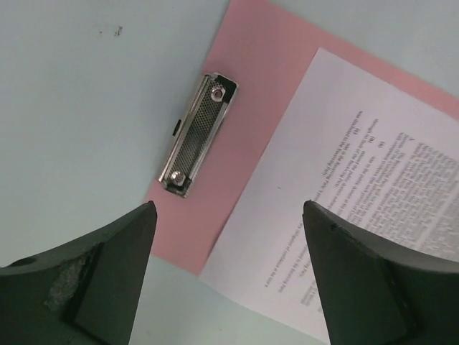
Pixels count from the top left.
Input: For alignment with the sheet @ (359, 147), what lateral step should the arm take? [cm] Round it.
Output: right: 10 cm
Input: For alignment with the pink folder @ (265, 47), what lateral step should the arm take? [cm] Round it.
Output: right: 3 cm
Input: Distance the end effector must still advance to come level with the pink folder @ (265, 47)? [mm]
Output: 124 mm
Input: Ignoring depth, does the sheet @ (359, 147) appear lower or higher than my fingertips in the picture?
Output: higher
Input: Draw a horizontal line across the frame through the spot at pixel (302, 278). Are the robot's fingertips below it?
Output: no
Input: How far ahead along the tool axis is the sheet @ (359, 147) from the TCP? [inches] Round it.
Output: 3 in
